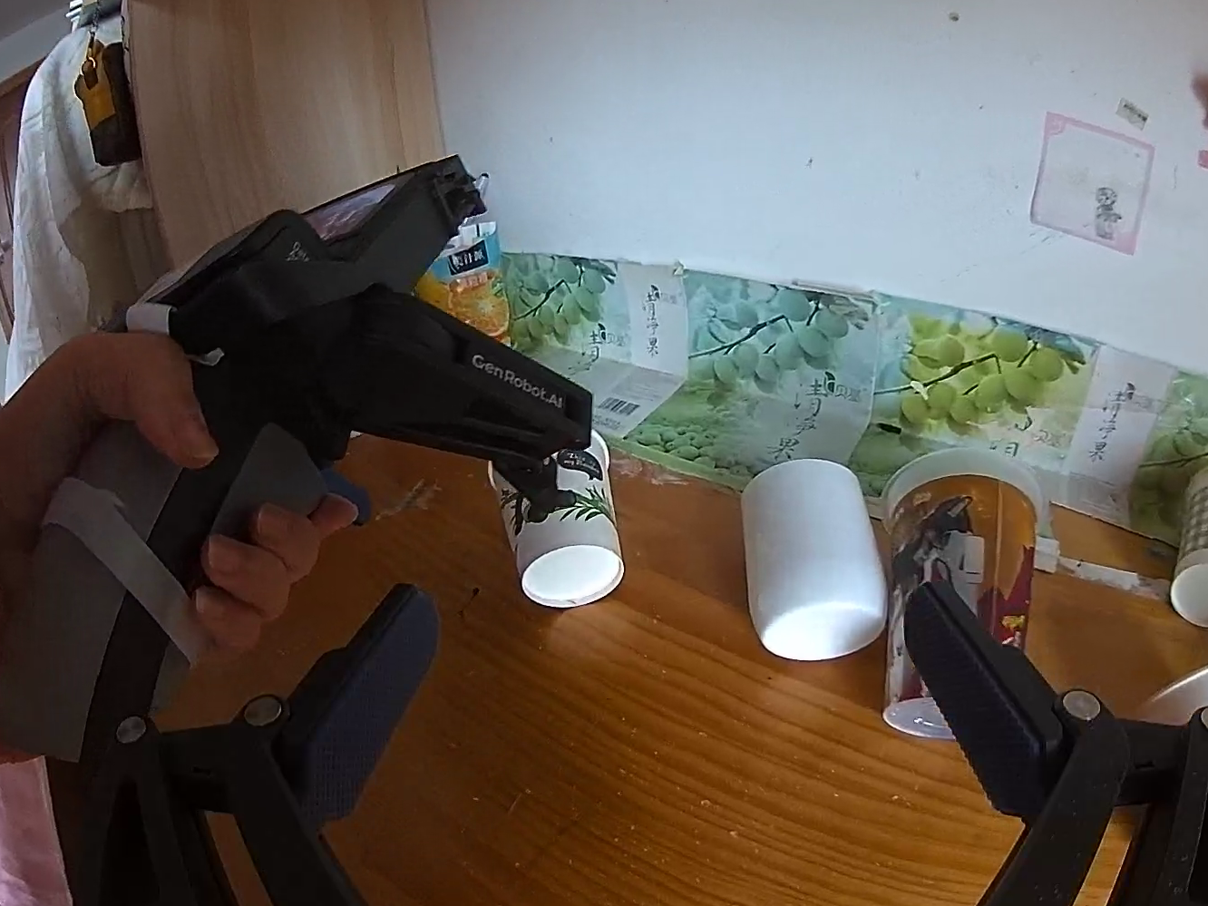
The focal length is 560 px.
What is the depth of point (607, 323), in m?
0.495
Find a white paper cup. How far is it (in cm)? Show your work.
Location: (566, 555)
Edge pixels: (509, 541), (614, 511)
Apparent span = √((614 − 509)² + (541 − 511)²) = 109 px
Actual span ≈ 5.5 cm
Depth = focal length × actual span ÷ apparent span = 560 × 5.5 ÷ 109 = 28.3 cm
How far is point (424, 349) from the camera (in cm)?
13.5
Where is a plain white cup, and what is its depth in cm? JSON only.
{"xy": [813, 563], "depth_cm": 23.5}
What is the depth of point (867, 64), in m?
0.273
